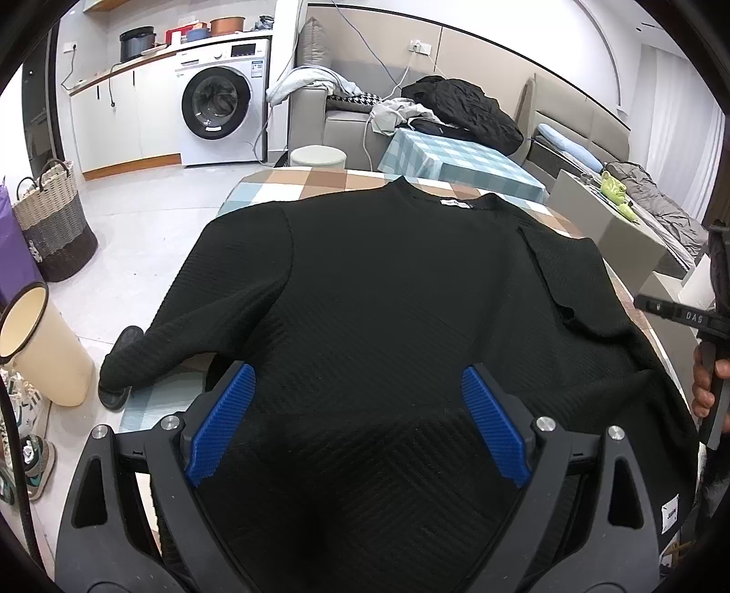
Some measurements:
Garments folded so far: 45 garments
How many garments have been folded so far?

So far, 45 garments have been folded.

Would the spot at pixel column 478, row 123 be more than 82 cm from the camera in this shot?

yes

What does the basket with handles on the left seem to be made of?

It seems to be made of a woven, wicker-like material.

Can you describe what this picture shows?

A black garment is spread out on a checkered surface in a living space, with a white washing machine, a basket and furniture in the background.

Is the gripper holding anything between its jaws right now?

No, the gripper's jaws are open and nothing is gripped between them.

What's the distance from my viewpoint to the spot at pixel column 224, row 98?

I'd say 160.7 cm.

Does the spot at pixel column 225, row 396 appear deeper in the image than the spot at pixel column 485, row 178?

no

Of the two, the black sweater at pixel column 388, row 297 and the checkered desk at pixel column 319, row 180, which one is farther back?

I'd go with the checkered desk.

